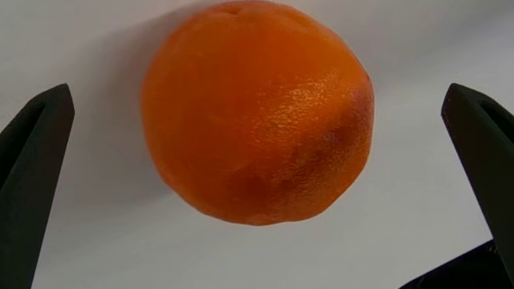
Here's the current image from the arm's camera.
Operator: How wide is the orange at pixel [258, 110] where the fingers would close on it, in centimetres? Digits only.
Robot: 7
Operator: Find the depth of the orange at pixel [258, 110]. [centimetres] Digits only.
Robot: 13
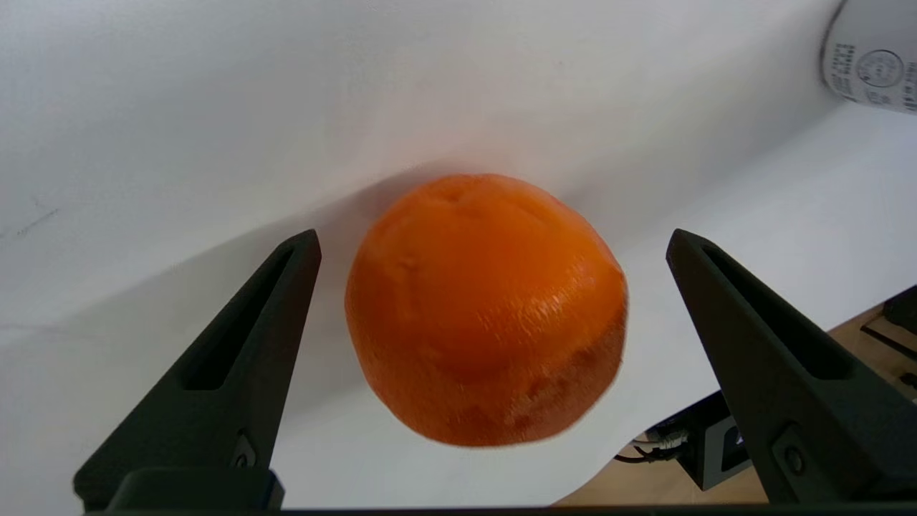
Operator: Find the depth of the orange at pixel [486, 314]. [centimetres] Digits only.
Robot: 10
